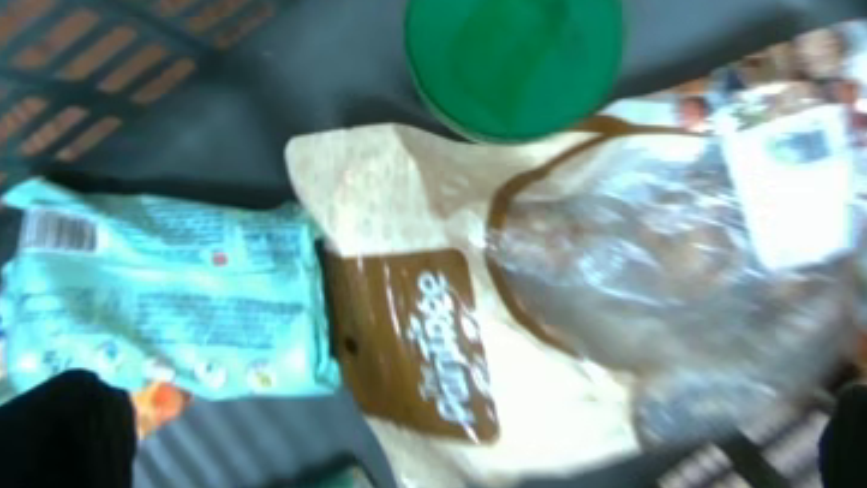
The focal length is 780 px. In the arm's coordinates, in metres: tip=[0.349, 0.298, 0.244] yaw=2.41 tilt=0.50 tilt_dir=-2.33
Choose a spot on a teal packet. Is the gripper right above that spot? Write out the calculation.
Teal packet: at (162, 287)
Where the gripper would land: (462, 266)
Offset right in the picture ~ -0.108 m
Offset up in the picture ~ -0.010 m
Picture right, in the arm's axes = (cos(yaw), sin(yaw)) = (cos(2.41), sin(2.41)) = (-0.744, 0.668)
Picture up, in the arm's axes = (-sin(yaw), cos(yaw)) = (-0.668, -0.744)
Move = offset right * picture right + offset up * picture up = -0.108 * (-0.744, 0.668) + (-0.010) * (-0.668, -0.744) = (0.087, -0.065) m
Target = tip + move = (0.349, 0.298) + (0.087, -0.065) = (0.436, 0.233) m
Distance to move = sqrt(0.087**2 + (-0.065)**2) = 0.109 m
Lined up (within 0.02 m)? 0.109 >= 0.02, so no
